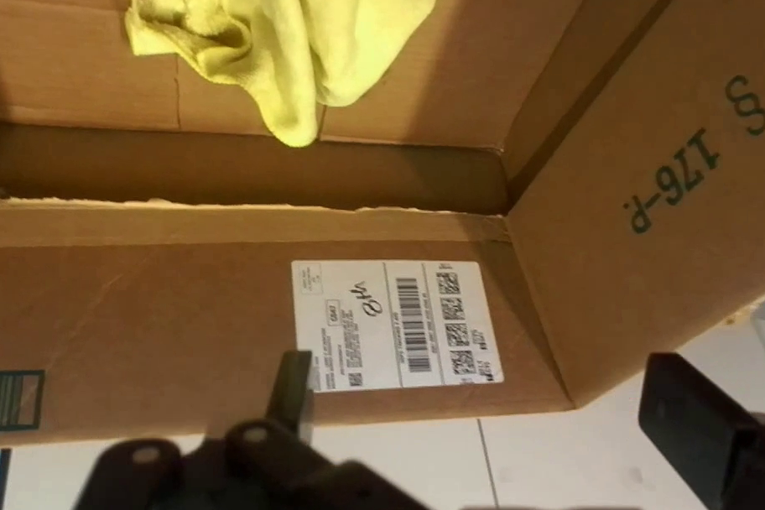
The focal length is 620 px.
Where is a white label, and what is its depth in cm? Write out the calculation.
Location: (392, 315)
Edges: (296, 327), (490, 318)
Span in the image = sqrt((490 - 296)**2 + (327 - 318)**2) = 194 px
Actual span ~ 13.4 cm
Distance from the camera = focal length * actual span / span in the image = 620 * 13.4 / 194 = 42.8 cm
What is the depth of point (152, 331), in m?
0.375
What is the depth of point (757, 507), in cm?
8.8
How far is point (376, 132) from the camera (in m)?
0.485
